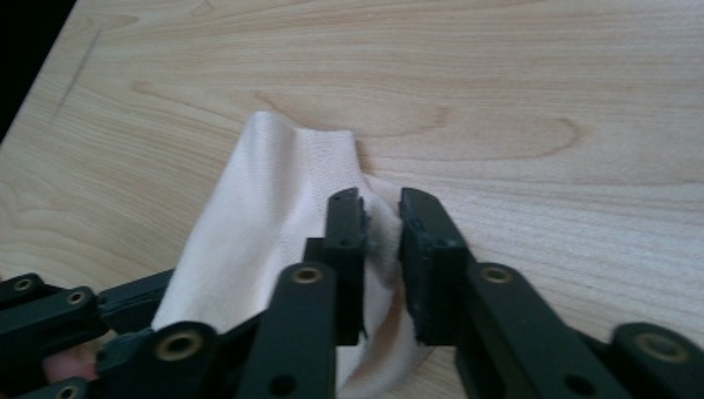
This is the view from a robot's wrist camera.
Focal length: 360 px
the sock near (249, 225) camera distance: 104mm
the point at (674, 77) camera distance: 101mm
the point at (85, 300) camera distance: 126mm
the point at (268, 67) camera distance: 182mm
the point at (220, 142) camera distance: 183mm
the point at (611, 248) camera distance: 96mm
